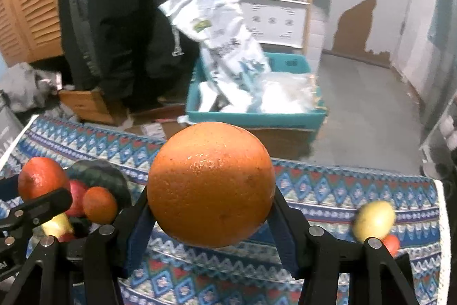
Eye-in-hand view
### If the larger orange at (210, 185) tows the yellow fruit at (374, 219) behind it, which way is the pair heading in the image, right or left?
left

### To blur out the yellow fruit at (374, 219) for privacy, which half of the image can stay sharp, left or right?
left

